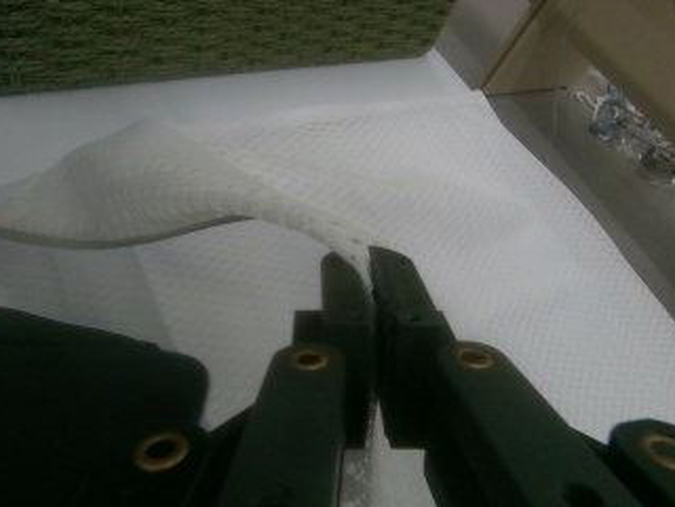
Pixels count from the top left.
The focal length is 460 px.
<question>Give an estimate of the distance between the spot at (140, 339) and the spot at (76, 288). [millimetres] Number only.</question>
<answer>40</answer>
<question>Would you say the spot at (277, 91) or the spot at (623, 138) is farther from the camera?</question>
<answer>spot at (623, 138)</answer>
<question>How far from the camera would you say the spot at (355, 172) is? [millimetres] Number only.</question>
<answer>323</answer>
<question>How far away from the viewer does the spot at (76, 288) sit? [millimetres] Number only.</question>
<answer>213</answer>
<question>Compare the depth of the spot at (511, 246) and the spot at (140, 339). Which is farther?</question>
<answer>spot at (511, 246)</answer>
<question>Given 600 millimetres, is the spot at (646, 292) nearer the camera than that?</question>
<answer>Yes.</answer>
